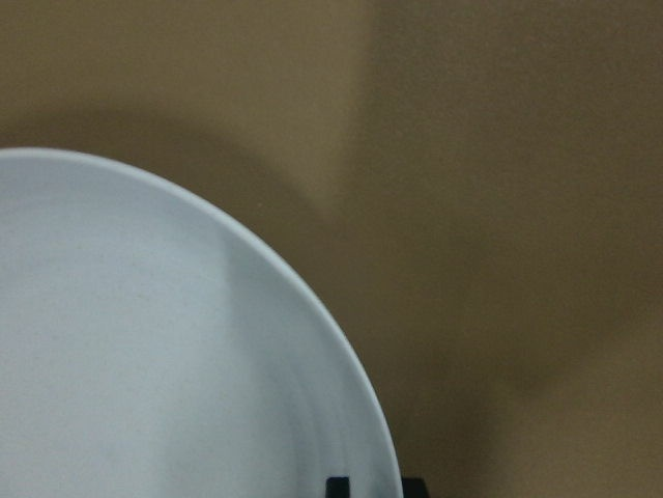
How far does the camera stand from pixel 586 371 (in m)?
0.153

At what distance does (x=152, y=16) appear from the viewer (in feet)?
0.511

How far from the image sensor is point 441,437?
164mm

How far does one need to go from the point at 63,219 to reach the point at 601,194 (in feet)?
0.548

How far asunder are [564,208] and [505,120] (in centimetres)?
3.2

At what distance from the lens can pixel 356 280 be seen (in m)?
0.160

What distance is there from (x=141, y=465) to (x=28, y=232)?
3.55 inches

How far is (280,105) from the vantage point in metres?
0.154

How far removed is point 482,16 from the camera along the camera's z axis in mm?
140

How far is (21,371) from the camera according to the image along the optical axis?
0.565ft

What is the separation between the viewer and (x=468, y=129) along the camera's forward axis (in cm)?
14.6

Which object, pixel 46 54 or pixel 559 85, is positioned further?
pixel 46 54

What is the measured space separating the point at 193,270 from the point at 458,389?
9.6 centimetres

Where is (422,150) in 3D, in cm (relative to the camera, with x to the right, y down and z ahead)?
(2.8, -3.0, 15.0)

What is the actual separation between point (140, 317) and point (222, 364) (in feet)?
0.106

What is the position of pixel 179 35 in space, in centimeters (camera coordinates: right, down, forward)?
(-5.0, -6.9, 15.5)

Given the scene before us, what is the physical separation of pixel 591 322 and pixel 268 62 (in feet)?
0.428

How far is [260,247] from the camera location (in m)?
0.144

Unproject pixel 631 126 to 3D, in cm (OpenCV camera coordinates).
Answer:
(8.7, -3.5, 13.9)

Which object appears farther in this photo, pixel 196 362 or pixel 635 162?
pixel 196 362
